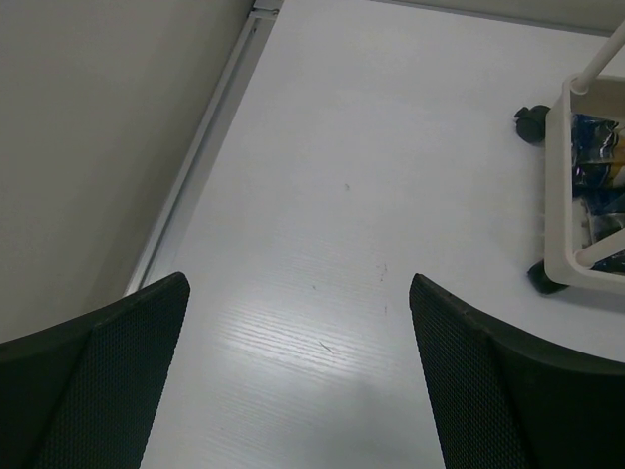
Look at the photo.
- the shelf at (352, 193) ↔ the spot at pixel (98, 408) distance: 35.7 centimetres
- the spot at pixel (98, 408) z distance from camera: 8.8 centimetres
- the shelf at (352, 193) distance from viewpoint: 42.3 centimetres
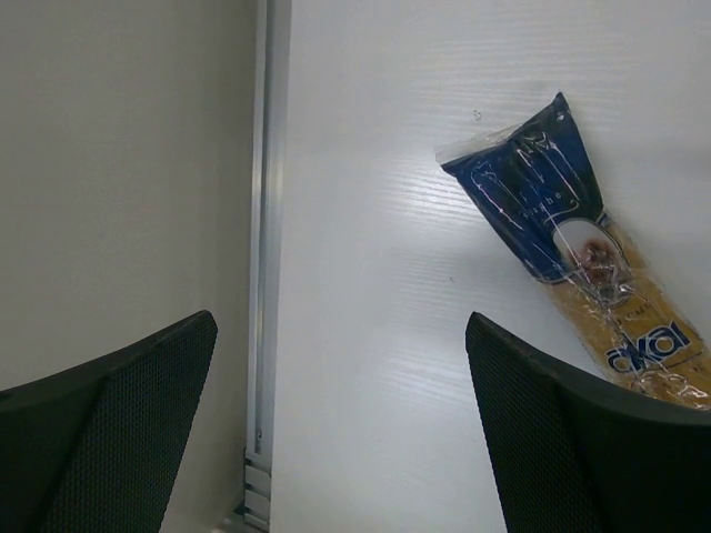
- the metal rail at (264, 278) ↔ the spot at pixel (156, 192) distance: 11.7 centimetres
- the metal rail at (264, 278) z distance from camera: 40.1 centimetres
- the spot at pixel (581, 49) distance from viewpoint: 26.5 centimetres
